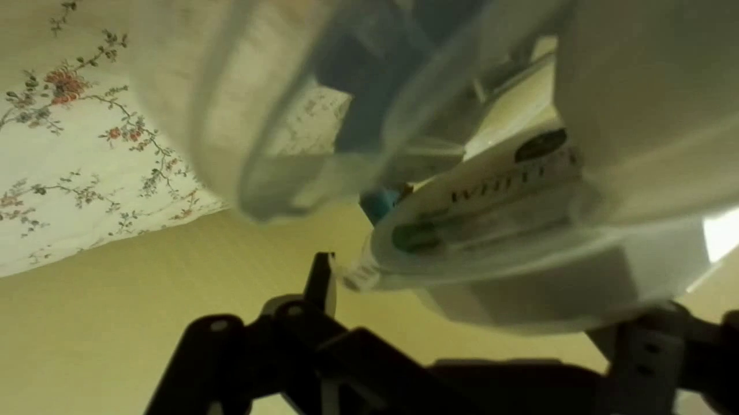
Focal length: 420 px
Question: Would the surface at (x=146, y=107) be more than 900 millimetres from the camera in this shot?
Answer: no

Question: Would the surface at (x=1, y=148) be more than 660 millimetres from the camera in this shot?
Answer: no

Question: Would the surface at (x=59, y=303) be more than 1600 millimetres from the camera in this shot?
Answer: no

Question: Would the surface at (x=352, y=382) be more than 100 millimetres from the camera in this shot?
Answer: no

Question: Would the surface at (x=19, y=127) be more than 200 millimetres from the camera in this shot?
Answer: yes

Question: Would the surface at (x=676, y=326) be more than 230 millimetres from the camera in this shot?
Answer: no

